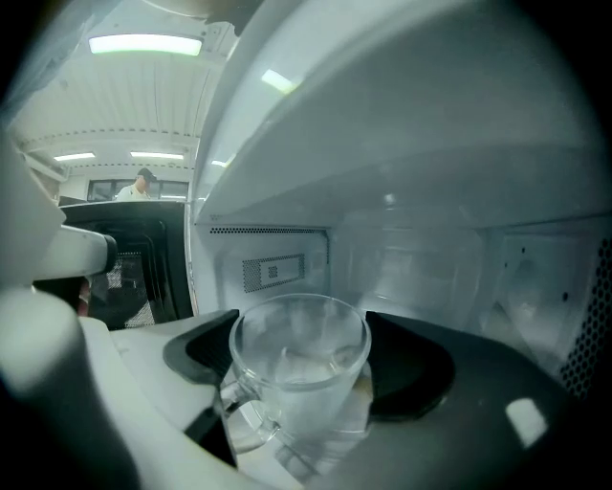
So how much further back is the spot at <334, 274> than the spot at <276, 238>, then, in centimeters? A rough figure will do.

About 8 centimeters further away.

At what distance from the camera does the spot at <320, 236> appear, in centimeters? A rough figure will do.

About 31 centimeters from the camera.

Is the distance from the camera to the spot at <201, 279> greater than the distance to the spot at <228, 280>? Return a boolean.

False

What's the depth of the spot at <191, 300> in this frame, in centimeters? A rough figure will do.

Approximately 15 centimeters.

